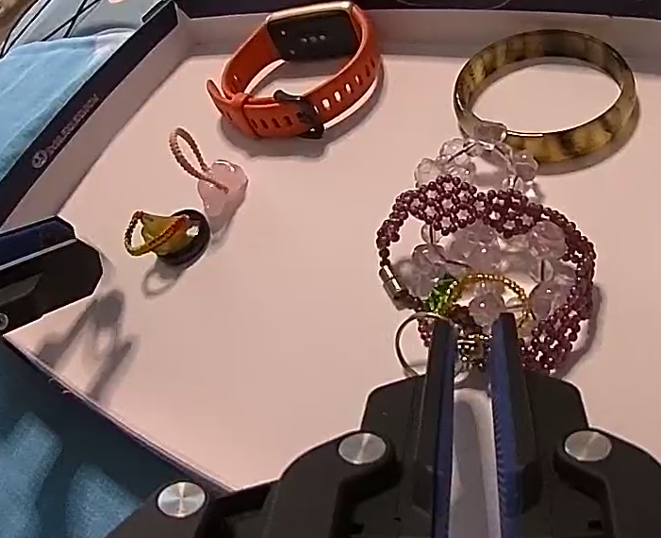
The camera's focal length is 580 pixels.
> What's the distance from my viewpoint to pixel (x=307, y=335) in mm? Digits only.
165
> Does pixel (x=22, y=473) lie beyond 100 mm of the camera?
Yes.
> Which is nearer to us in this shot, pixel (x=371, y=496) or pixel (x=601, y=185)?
pixel (x=371, y=496)
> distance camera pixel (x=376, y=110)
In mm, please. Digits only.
210
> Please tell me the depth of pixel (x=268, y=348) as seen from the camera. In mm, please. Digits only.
167
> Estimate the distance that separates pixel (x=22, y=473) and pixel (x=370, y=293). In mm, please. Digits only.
140
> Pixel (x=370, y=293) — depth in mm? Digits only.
165
